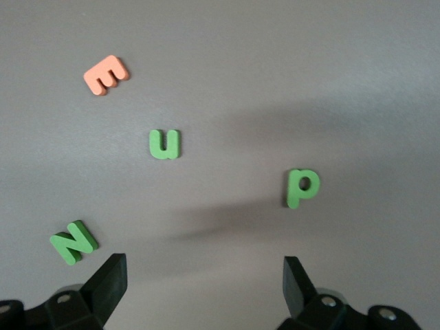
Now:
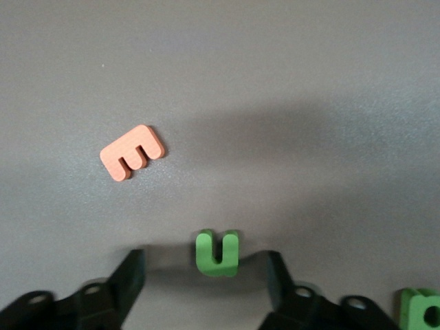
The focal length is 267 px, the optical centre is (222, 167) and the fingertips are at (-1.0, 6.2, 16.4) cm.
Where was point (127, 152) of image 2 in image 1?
[102, 75]
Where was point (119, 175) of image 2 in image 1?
[97, 90]
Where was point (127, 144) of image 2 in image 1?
[102, 69]
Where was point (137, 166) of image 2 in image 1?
[109, 84]
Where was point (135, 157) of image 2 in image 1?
[107, 77]
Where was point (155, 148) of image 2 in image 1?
[122, 72]
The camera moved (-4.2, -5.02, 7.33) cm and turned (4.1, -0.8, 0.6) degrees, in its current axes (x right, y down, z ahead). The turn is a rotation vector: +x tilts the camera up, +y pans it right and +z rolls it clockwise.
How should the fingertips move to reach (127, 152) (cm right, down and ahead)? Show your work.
Match in image 1: (102, 75)
Lens distortion: small
Corrected for the turn = (102, 75) rotated by (-4.1, 0.8, -0.6) degrees = (108, 98)
Parallax in y = 98 - 152 = -54 px
Pixels from centre = 98 - 167 = -69 px
Depth = (focal length · move down - pixels from centre · move ahead) / parallax = (267 · (-5.02) - (-69) · 7.33) / (-54) = (-1340.34 - (-505.77)) / (-54) = -834.57 / (-54) = 15.5 cm
Right of the camera = (x - centre x) · depth / focal length = (127 - 222) · 15.5 / 267 = -5.5 cm
Down from the camera = (y - centre y) · depth / focal length = (152 - 167) · 15.5 / 267 = -0.9 cm
From the fingertips = (right, down, depth) - fingertips = (-5.5, -0.9, 15.5) - (-1.0, 6.2, 16.4) = (-4.5, -7.1, -0.9) cm
If I closed now, would that point be between the fingertips? no
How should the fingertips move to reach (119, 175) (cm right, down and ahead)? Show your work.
Match in image 1: (97, 90)
Lens distortion: small
Corrected for the turn = (97, 90) rotated by (-4.1, 0.8, -0.6) degrees = (103, 112)
Parallax in y = 112 - 175 = -63 px
Pixels from centre = 112 - 167 = -55 px
Depth = (focal length · move down - pixels from centre · move ahead) / parallax = (267 · (-5.02) - (-55) · 7.33) / (-63) = (-1340.34 - (-403.15)) / (-63) = -937.19 / (-63) = 14.9 cm
Right of the camera = (x - centre x) · depth / focal length = (119 - 222) · 14.9 / 267 = -5.7 cm
Down from the camera = (y - centre y) · depth / focal length = (175 - 167) · 14.9 / 267 = 0.4 cm
From the fingertips = (right, down, depth) - fingertips = (-5.7, 0.4, 14.9) - (-1.0, 6.2, 16.4) = (-4.7, -5.8, -1.5) cm
If I closed now, would that point be between the fingertips? no
